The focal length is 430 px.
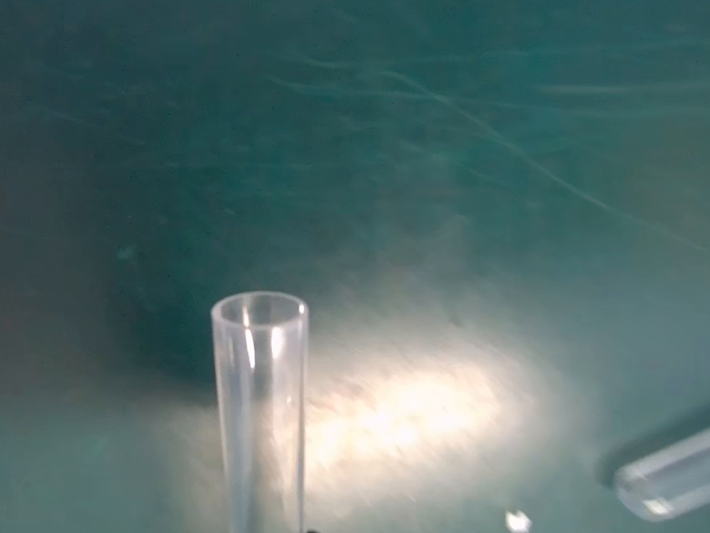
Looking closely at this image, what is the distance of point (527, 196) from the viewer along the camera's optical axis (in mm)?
127

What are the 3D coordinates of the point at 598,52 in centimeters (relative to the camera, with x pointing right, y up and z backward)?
(5.7, 4.9, -12.4)

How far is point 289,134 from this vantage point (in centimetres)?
10.5

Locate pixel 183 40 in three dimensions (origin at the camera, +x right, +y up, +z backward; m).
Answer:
(-0.039, 0.047, -0.094)

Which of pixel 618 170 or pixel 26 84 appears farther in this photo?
pixel 618 170

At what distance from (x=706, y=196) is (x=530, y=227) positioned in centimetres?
5.1

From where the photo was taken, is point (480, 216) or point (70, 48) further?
point (480, 216)

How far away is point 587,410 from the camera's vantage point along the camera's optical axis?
0.496ft

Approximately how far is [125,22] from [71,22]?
11 mm

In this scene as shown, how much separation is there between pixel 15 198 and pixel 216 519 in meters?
0.101

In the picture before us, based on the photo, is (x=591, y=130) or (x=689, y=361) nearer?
(x=591, y=130)

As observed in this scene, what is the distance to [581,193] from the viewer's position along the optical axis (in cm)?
13.2

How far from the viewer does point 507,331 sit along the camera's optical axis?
0.136 meters

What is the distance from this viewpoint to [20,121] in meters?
0.086

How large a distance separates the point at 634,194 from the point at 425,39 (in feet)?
0.232

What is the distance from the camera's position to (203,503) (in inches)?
4.75

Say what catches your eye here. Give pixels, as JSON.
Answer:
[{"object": "clear test tube", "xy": [259, 416]}]

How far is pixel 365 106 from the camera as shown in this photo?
0.109m
